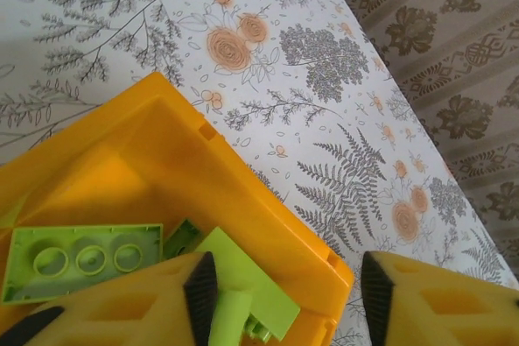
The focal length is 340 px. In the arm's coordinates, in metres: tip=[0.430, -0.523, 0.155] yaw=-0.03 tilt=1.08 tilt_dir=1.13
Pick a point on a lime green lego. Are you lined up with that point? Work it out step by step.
Lime green lego: at (54, 262)
Spot straight below the gripper: (149, 295)
Error right in the image ≈ -0.049 m
Error up in the image ≈ 0.010 m
Image right, in the arm's axes = (cos(yaw), sin(yaw)) = (cos(-0.03), sin(-0.03)) = (1.000, -0.030)
Image up, in the arm's axes = (-sin(yaw), cos(yaw)) = (0.030, 1.000)
Move = error right × image right + error up × image up = -0.049 × (1.000, -0.030) + 0.010 × (0.030, 1.000) = (-0.049, 0.011) m
Goal = tip + move = (0.430, -0.523) + (-0.049, 0.011) = (0.381, -0.512) m
Distance to move = √((-0.049)² + 0.011²) = 0.050 m
Lined up (within 0.02 m)? 0.050 ≥ 0.02, so no
